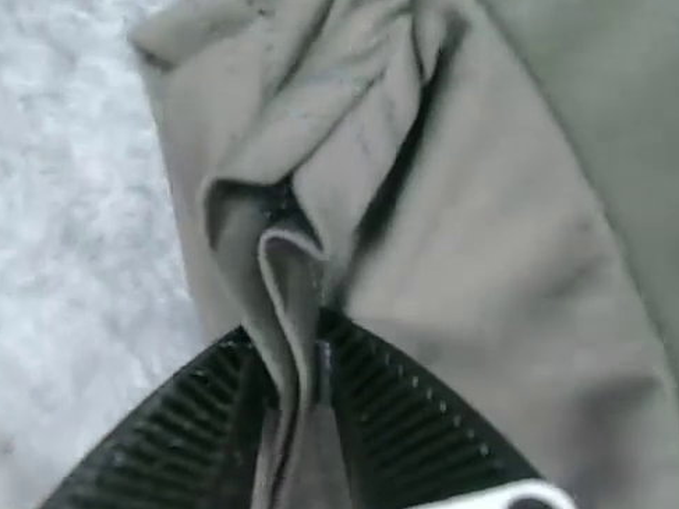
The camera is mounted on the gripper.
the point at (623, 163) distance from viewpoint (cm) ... 11
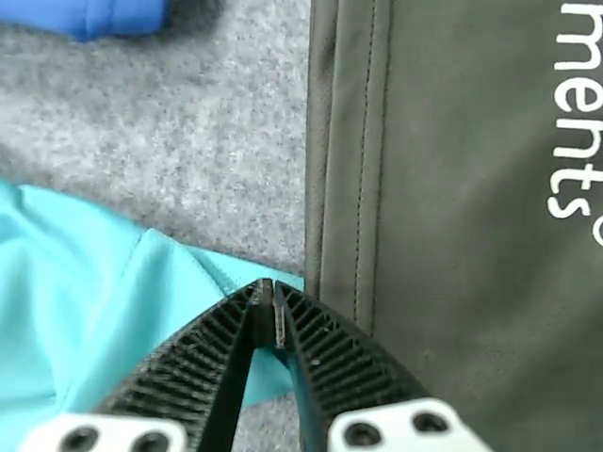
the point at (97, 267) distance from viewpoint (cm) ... 12
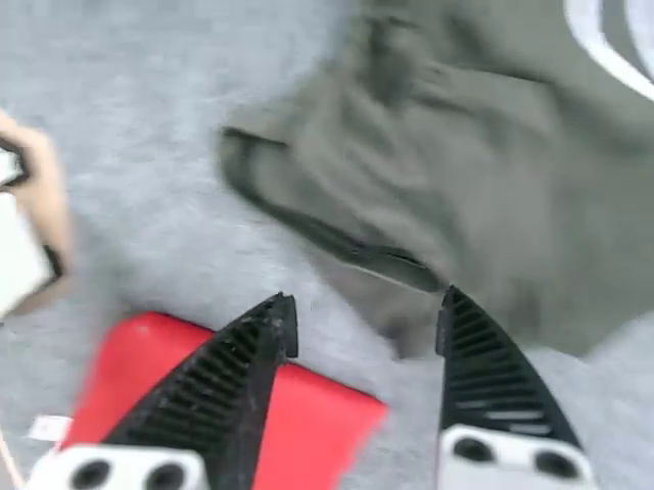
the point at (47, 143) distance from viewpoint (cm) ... 20
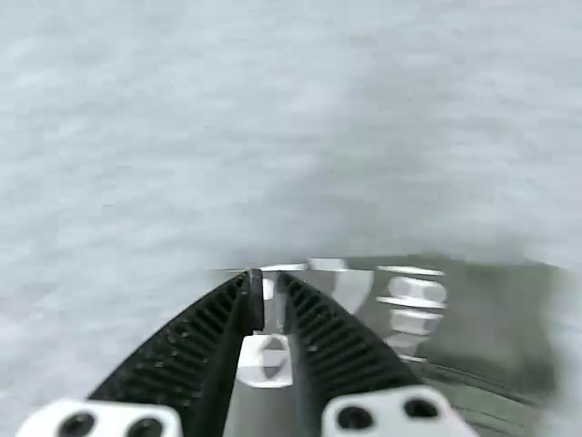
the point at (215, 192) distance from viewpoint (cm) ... 21
